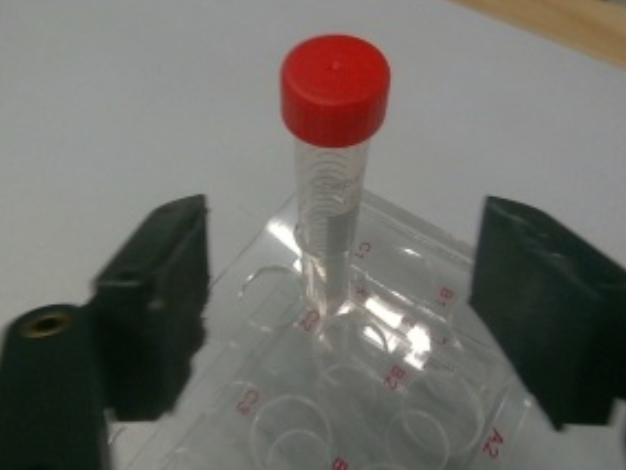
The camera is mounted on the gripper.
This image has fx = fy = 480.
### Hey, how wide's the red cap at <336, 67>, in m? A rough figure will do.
0.02 metres

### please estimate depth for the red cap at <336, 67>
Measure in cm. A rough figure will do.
9 centimetres

